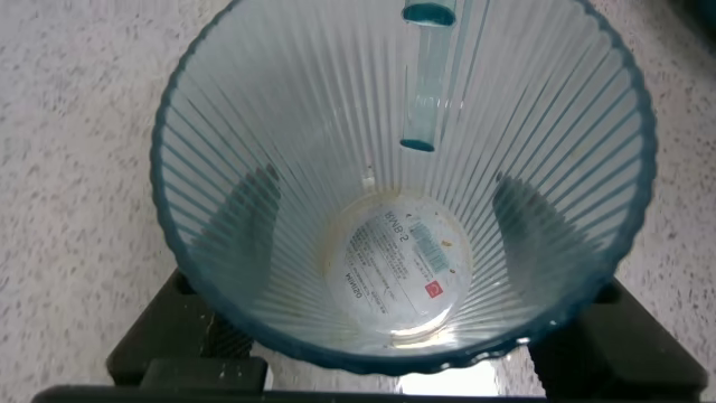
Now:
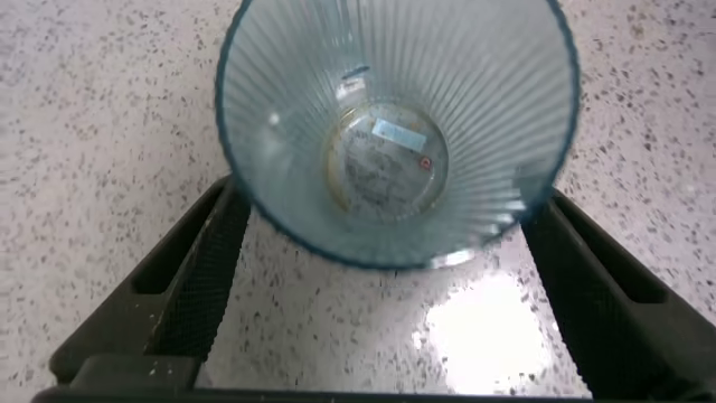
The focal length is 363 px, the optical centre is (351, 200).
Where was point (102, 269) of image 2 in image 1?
[127, 283]
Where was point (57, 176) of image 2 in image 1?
[95, 198]
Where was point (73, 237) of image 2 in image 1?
[103, 253]
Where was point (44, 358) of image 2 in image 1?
[62, 362]
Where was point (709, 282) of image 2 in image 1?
hidden
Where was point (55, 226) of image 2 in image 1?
[88, 242]
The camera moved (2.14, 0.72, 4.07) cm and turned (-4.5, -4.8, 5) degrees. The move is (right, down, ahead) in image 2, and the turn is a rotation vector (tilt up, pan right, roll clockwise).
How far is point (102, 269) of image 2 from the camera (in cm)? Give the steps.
In image 1: (127, 283)
Lens distortion: small
Corrected for the turn = (127, 283) rotated by (4.5, 4.8, -5) degrees = (176, 267)
Shift in x = 176 - 102 = 74 px
Pixels from centre = 176 - 351 = -175 px
Depth = (focal length × move right - pixels from centre × move ahead) / shift = (363 × 2.14 - (-175) × 4.07) / 74 = (776.82 - (-712.25)) / 74 = 1489.07 / 74 = 20.1 cm
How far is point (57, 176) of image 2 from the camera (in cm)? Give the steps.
In image 1: (95, 198)
Lens distortion: small
Corrected for the turn = (95, 198) rotated by (4.5, 4.8, -5) degrees = (137, 190)
Shift in x = 137 - 57 = 80 px
Pixels from centre = 137 - 351 = -214 px
Depth = (focal length × move right - pixels from centre × move ahead) / shift = (363 × 2.14 - (-214) × 4.07) / 80 = (776.82 - (-870.98)) / 80 = 1647.8 / 80 = 20.6 cm
